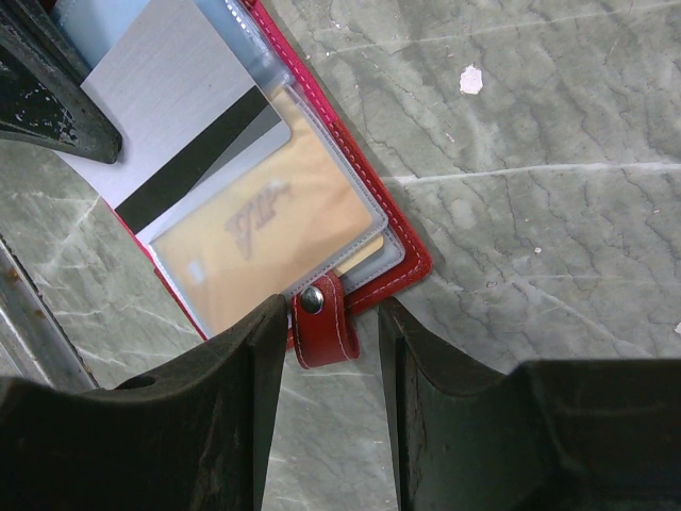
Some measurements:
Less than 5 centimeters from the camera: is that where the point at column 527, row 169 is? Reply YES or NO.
NO

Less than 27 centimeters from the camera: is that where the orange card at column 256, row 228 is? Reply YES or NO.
YES

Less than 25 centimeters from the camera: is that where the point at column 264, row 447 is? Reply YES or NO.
YES

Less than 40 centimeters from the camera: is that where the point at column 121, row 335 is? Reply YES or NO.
YES

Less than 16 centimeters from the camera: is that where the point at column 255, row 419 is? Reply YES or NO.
YES

